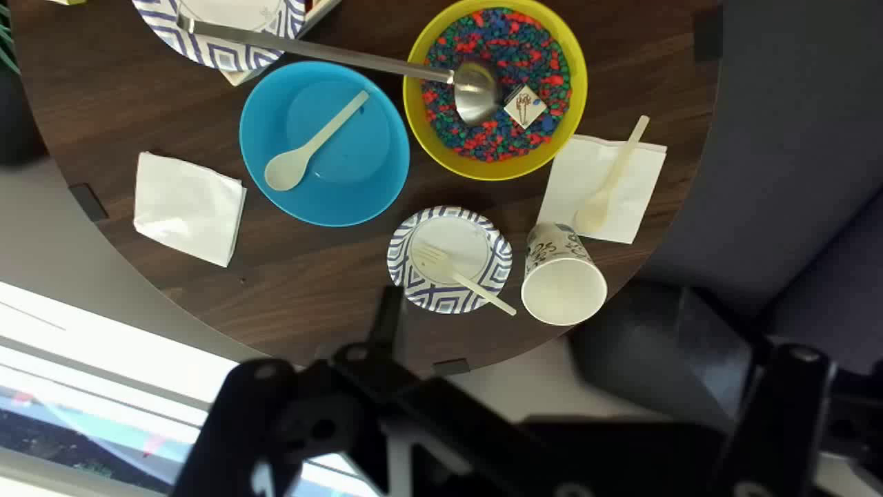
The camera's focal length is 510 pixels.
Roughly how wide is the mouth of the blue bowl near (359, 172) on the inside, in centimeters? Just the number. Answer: 16.3
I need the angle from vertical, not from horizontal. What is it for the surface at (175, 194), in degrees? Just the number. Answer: 86
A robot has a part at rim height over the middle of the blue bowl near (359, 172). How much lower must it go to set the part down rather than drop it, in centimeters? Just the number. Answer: 5.7
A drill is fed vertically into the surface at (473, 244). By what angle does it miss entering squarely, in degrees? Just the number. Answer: 7
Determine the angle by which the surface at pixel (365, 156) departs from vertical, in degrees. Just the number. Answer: 87
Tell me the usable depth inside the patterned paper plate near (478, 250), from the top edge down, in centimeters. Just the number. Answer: 2.8
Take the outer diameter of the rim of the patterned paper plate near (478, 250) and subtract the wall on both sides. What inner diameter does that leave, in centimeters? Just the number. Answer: 13.5
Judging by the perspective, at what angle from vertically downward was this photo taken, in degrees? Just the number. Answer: 29
